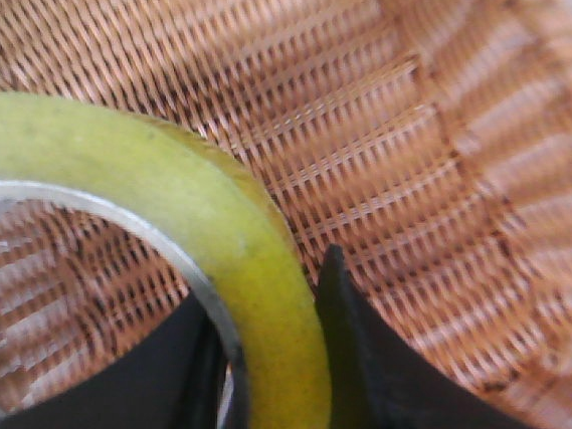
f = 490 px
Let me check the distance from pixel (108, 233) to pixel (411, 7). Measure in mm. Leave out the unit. 160
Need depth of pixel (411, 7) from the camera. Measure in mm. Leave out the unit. 197
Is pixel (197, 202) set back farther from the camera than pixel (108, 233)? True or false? False.
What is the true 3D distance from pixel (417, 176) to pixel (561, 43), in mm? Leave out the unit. 73
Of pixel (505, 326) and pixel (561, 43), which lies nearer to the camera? pixel (561, 43)
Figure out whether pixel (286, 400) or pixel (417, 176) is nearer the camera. pixel (286, 400)
